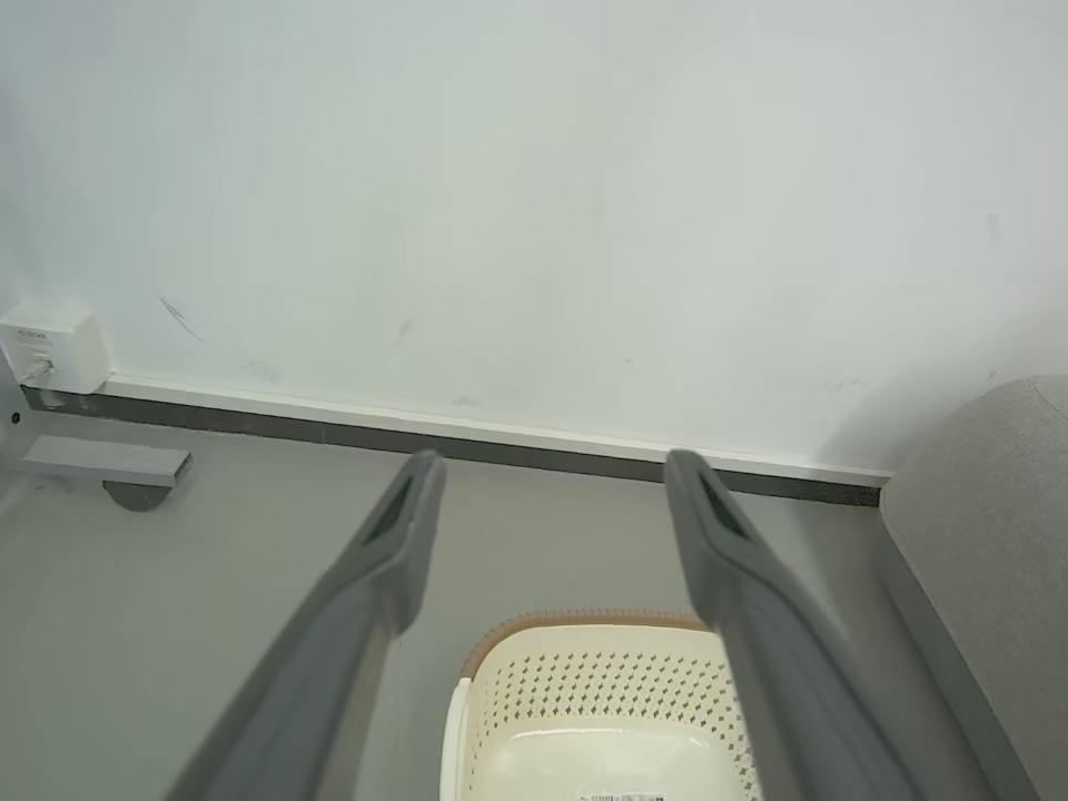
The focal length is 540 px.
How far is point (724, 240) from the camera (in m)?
0.589
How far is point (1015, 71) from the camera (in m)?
0.485
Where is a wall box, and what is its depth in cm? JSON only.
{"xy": [52, 345], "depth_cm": 60.7}
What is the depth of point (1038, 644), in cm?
45.5
